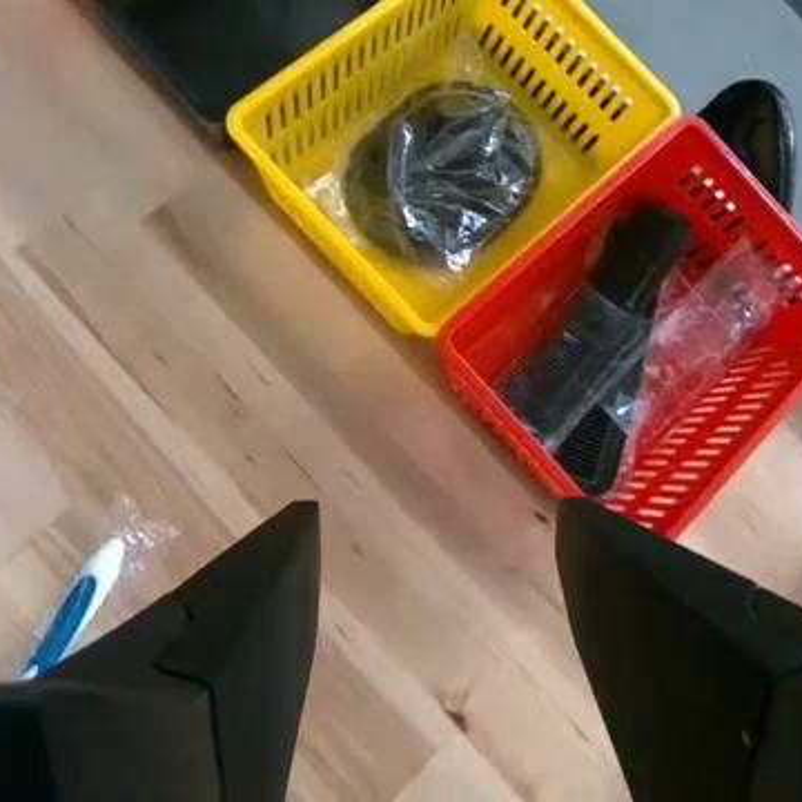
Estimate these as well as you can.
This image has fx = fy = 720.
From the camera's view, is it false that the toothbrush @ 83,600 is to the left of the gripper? No.
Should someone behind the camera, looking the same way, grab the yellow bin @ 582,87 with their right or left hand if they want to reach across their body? Left.
